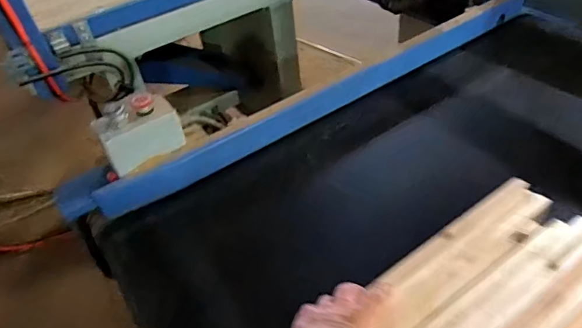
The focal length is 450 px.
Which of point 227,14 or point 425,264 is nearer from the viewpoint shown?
point 425,264

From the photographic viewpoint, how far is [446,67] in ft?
3.18

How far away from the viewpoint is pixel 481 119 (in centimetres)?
83.5

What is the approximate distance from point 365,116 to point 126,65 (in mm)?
877

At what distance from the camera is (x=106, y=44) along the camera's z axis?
4.422 ft

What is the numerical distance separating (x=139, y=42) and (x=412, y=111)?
36.92 inches

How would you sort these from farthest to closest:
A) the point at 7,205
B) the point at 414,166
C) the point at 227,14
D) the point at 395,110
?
the point at 7,205 → the point at 227,14 → the point at 395,110 → the point at 414,166

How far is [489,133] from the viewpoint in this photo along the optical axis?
81.4 centimetres

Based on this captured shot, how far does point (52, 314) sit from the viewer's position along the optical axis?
1.62 m

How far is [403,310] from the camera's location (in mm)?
525

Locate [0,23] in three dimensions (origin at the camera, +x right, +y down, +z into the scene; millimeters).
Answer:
(-708, -344, 1092)

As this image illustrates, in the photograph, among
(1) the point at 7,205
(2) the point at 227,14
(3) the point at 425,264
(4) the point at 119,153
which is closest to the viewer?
(3) the point at 425,264

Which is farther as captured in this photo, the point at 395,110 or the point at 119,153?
the point at 395,110

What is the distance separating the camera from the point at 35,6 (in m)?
1.64

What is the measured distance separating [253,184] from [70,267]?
49.68 inches

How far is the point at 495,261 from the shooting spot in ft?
1.85

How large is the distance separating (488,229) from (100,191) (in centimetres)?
57.6

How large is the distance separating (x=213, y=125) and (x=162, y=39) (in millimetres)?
742

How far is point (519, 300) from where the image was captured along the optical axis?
0.52 metres

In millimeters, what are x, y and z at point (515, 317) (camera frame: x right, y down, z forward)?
(256, 175, 510)

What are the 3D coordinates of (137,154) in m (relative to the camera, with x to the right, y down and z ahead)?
(-0.253, -0.015, 0.736)

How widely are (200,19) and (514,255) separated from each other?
1267 millimetres

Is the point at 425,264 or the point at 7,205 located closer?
the point at 425,264
